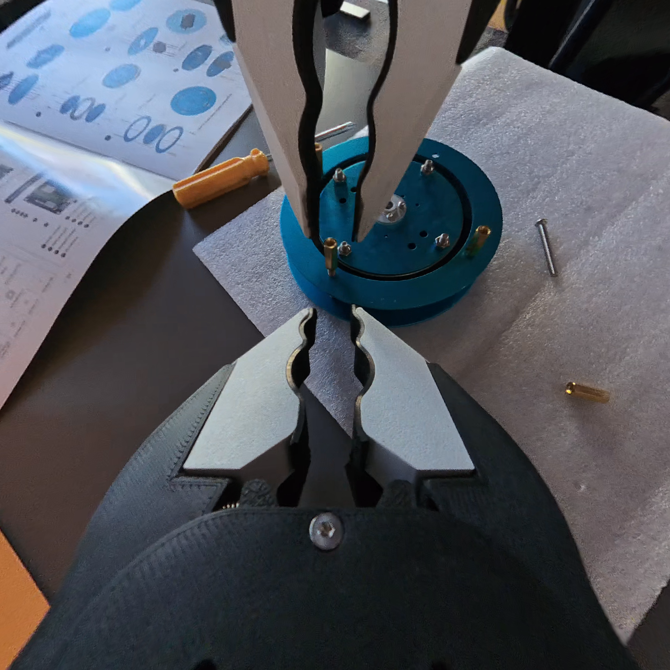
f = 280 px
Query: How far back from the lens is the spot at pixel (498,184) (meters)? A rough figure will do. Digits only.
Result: 0.19
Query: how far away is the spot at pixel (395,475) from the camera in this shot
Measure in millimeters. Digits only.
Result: 67
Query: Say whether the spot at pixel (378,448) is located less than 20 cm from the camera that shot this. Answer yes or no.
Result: yes
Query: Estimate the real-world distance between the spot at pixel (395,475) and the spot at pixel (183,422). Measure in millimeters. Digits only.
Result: 57
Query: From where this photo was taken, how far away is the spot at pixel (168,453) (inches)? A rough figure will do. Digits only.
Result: 3
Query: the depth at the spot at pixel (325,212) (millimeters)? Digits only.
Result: 158
